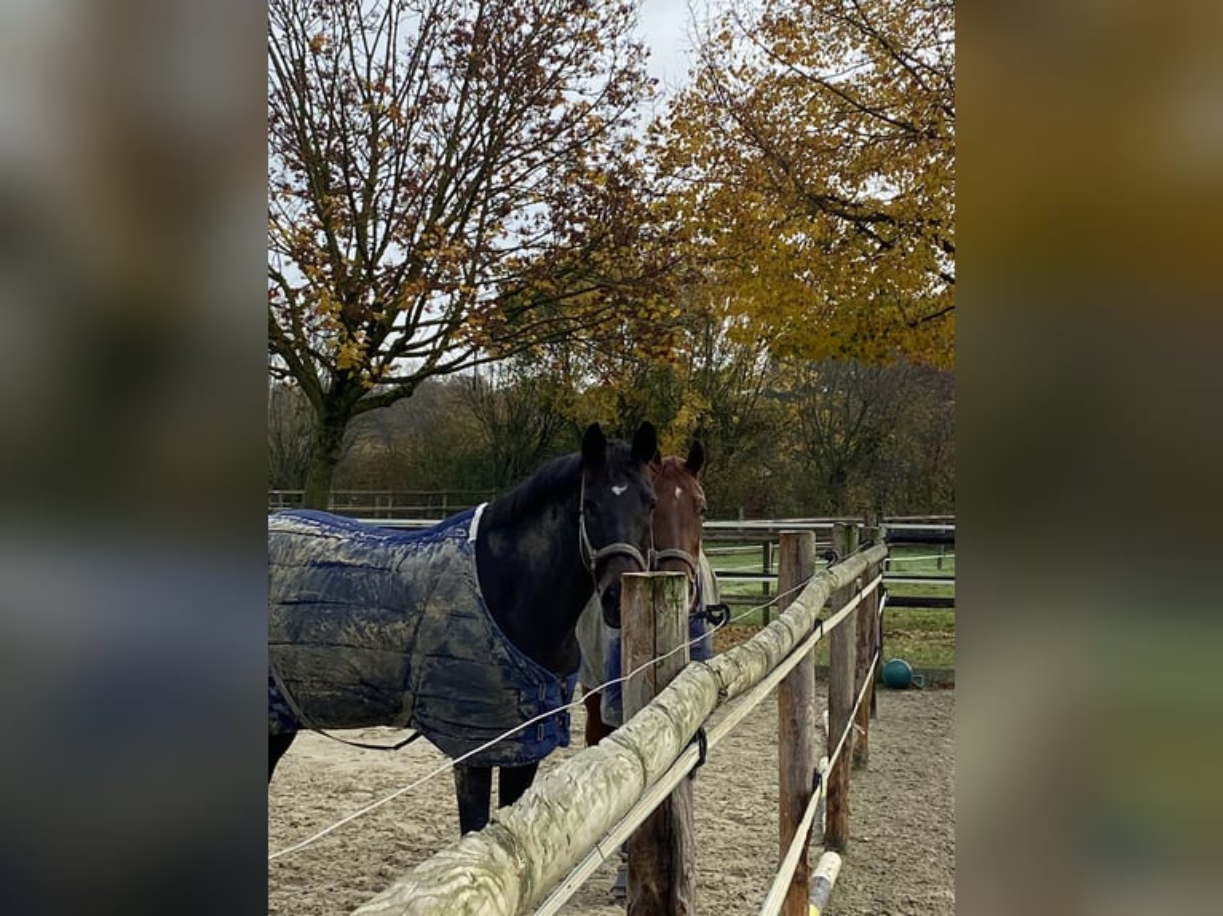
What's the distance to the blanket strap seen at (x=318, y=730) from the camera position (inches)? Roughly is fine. roughly 184 inches
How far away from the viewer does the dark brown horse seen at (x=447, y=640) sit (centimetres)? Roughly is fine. roughly 428 centimetres
